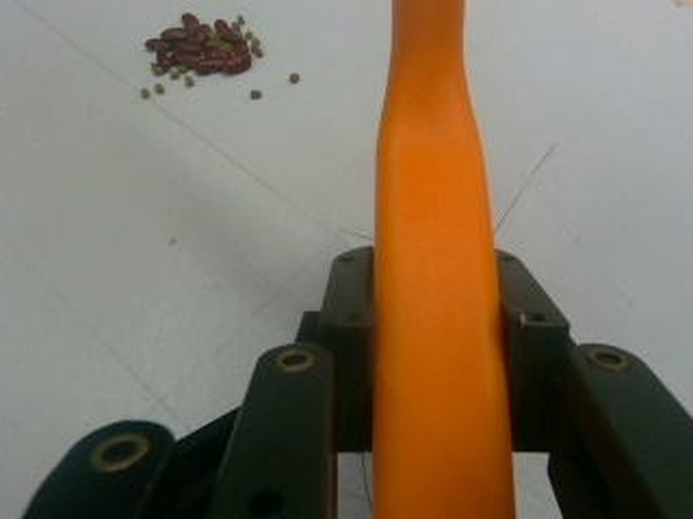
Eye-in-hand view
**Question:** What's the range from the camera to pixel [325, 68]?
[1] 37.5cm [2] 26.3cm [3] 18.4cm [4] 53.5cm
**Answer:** [2] 26.3cm

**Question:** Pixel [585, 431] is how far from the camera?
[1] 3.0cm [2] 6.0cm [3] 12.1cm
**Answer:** [2] 6.0cm

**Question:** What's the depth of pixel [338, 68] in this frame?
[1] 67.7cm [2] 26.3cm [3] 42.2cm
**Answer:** [2] 26.3cm

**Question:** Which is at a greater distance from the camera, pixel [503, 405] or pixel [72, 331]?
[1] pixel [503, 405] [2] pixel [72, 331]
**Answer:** [2] pixel [72, 331]

